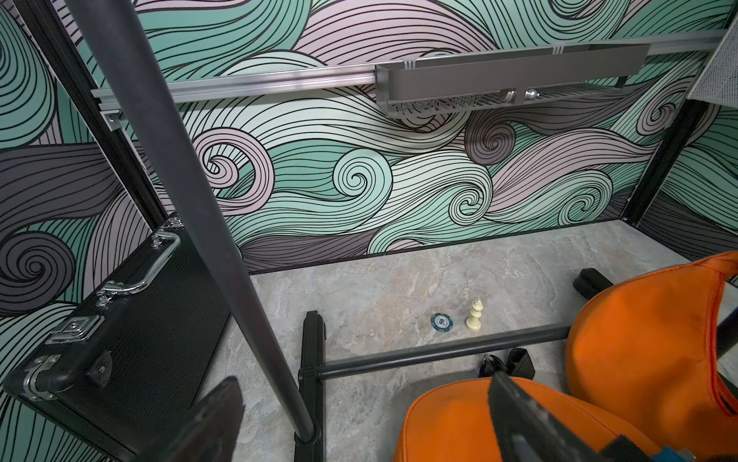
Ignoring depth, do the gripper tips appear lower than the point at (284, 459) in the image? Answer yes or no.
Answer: No.
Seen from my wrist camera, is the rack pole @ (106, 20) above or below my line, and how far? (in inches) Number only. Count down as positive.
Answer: -4.5
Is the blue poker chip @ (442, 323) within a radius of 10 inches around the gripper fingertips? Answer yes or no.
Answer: No.
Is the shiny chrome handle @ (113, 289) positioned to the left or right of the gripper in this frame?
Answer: left
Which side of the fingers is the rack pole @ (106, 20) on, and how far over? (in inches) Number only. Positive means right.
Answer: -4.0
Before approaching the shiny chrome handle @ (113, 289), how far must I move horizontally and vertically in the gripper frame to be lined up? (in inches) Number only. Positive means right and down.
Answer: -11.4, 3.9
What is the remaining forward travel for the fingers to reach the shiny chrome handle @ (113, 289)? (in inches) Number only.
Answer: 7.0
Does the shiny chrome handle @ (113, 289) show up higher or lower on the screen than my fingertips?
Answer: Higher.
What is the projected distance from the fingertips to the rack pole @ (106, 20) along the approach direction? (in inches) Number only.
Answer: 2.6
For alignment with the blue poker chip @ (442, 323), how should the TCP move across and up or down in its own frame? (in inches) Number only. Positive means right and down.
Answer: 5.9, 10.9
